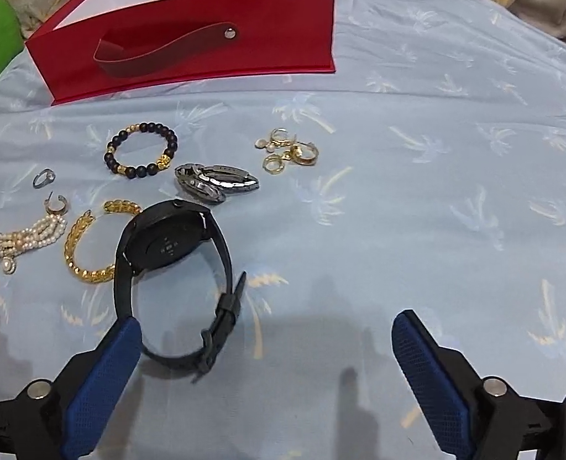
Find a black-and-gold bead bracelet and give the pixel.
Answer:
[141,150]

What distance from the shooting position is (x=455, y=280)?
0.568ft

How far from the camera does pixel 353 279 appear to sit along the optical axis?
0.579ft

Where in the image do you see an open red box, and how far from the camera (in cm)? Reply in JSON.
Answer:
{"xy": [188, 37], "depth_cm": 26.2}

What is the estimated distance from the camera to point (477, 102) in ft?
0.945

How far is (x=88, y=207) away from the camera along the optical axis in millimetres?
213

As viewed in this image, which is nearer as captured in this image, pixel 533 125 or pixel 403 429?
pixel 403 429

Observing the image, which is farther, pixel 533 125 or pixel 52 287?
pixel 533 125

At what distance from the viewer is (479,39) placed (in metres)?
0.377

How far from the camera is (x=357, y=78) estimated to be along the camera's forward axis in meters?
0.307

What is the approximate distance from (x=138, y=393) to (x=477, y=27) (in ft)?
1.899

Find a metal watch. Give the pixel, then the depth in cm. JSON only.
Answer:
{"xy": [216, 181], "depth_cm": 20.8}

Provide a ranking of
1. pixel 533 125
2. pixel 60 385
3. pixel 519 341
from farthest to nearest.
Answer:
1. pixel 533 125
2. pixel 519 341
3. pixel 60 385

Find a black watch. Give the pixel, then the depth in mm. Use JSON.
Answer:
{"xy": [177, 274], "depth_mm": 180}

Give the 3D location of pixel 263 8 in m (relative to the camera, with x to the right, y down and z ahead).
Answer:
(-0.015, -0.193, 0.253)

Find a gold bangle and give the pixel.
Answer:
(89,247)

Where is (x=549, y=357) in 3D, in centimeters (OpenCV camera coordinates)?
(15.0, 7.2, 13.8)

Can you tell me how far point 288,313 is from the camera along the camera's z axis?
0.166 metres

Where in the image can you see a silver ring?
[44, 178]

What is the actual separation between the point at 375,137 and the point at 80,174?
23.2 centimetres

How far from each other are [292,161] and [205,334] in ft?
0.443

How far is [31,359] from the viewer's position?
145mm

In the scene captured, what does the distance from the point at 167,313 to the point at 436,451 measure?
149mm
